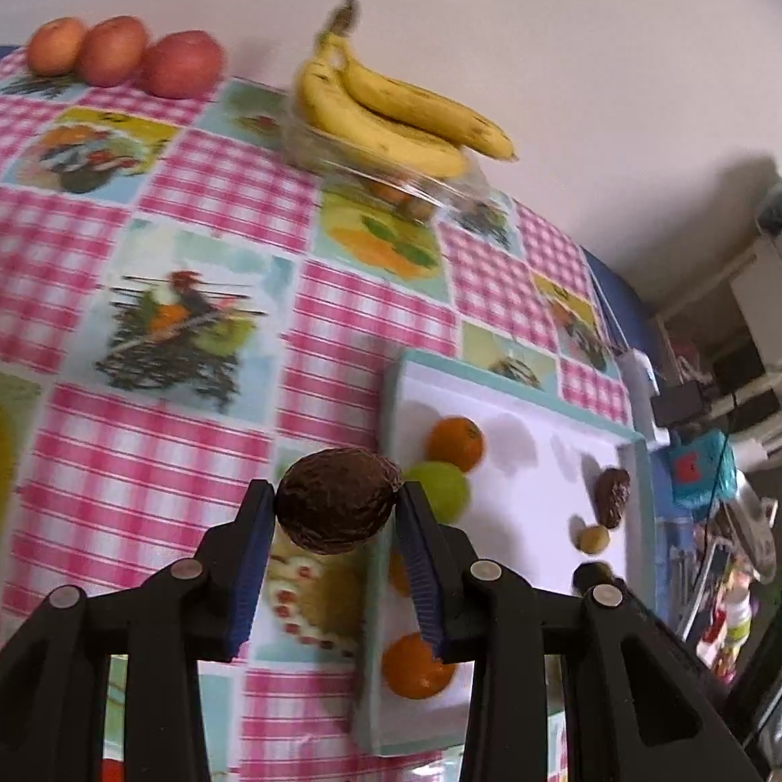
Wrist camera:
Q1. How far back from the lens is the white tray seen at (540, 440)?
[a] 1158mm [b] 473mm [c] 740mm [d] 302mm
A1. d

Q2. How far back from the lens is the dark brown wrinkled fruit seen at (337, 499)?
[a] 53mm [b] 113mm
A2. b

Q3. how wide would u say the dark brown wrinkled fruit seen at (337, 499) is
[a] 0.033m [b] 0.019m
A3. a

